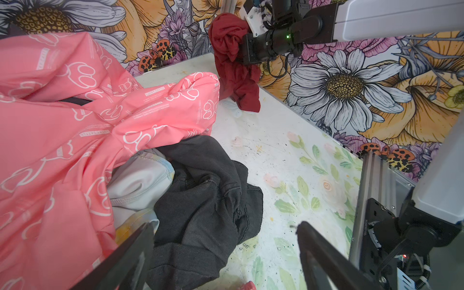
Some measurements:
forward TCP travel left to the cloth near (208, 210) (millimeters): 130
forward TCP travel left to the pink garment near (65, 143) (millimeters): 114
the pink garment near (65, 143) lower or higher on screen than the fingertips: higher
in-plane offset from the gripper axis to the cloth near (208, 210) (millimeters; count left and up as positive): (+27, -130)
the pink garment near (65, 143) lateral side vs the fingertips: left
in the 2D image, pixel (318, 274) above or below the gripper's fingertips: below
